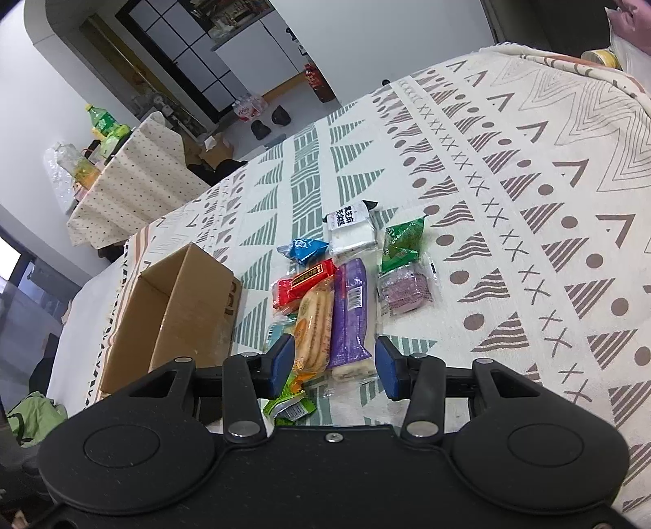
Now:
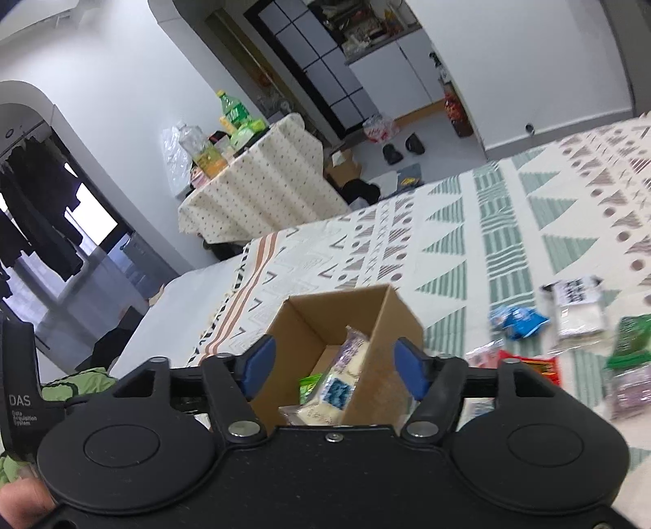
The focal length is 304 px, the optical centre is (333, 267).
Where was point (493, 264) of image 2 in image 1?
[297, 210]
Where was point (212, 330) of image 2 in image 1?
[110, 324]
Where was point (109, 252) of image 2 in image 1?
[19, 285]
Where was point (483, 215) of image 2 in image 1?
[296, 171]
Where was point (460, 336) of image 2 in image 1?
[266, 273]
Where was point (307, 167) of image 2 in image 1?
[168, 160]
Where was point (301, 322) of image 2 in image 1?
[155, 291]
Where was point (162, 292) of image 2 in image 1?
[71, 307]
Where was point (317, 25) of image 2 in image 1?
[185, 15]
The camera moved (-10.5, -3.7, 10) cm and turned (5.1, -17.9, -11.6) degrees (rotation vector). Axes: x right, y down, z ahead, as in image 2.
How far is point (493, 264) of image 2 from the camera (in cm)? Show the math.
Match in image 1: (297, 210)
Lens distortion: too large to triangulate
Estimated depth ~ 34.9 cm
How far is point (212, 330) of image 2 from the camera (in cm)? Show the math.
Match in image 1: (110, 324)
Lens distortion: too large to triangulate
Estimated depth ~ 70.0 cm
